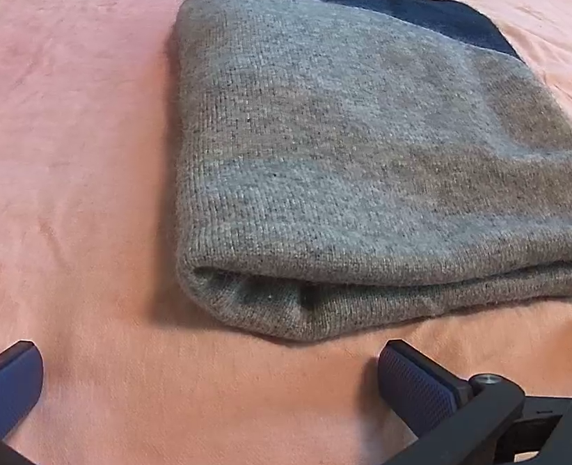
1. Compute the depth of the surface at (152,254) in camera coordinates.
around 16.8 cm
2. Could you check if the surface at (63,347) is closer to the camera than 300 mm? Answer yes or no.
yes
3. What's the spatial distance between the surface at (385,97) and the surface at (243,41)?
around 6.4 cm
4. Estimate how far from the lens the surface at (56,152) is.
around 20.3 cm
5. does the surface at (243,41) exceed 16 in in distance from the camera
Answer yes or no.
no
